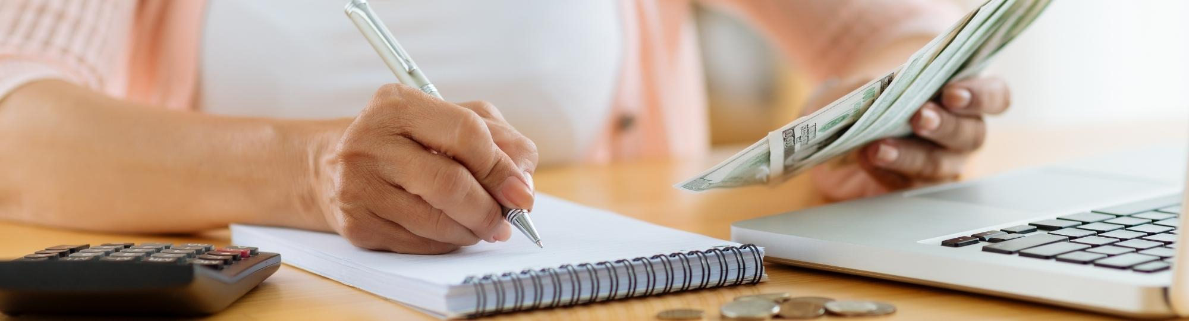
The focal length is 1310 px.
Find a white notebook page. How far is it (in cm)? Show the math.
Location: (513, 254)
Edge pixels: (235, 236), (738, 244)
Size in the image = √((738 − 235)² + (244 − 236)²) = 503 px
True size ≈ 25.1 cm
Distance = focal length × true size / size in the image = 1310 × 25.1 / 503 = 65.4 cm
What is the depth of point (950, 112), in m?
0.89
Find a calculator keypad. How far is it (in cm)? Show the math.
Location: (147, 254)
Edge pixels: (16, 259), (257, 252)
Size in the image = √((257 − 16)² + (259 − 252)²) = 241 px
True size ≈ 10.8 cm
Distance = focal length × true size / size in the image = 1310 × 10.8 / 241 = 58.7 cm
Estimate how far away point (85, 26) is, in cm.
95.0
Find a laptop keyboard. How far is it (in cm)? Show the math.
Location: (1094, 235)
Edge pixels: (944, 245), (1175, 230)
Size in the image = √((1175 − 944)² + (245 − 230)²) = 231 px
True size ≈ 10.9 cm
Distance = focal length × true size / size in the image = 1310 × 10.9 / 231 = 61.8 cm
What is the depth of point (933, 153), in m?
0.93
